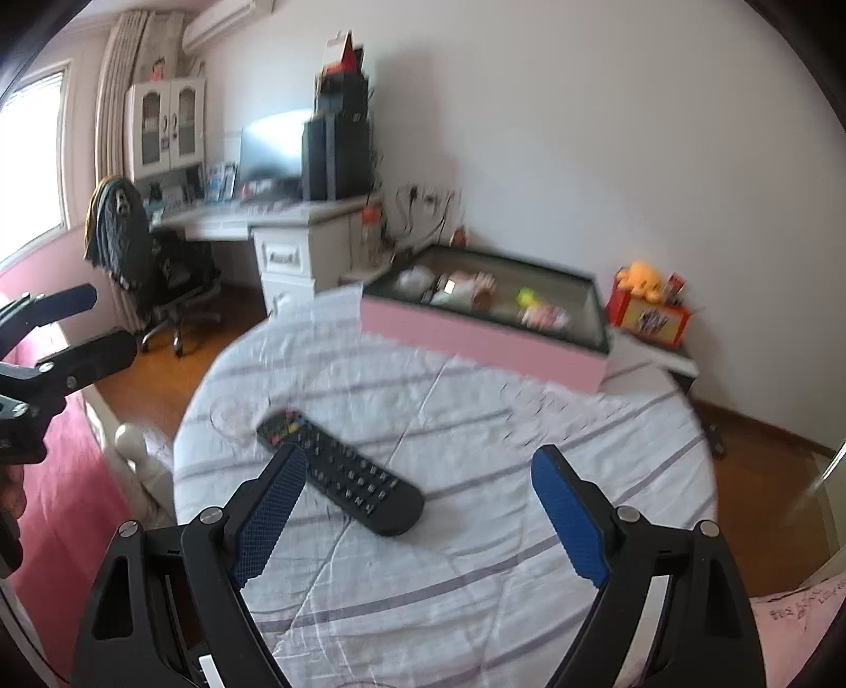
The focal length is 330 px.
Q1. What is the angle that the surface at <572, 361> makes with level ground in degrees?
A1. 89°

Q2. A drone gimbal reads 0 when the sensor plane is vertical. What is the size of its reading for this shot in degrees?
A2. 32°

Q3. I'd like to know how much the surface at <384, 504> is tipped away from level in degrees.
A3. 7°

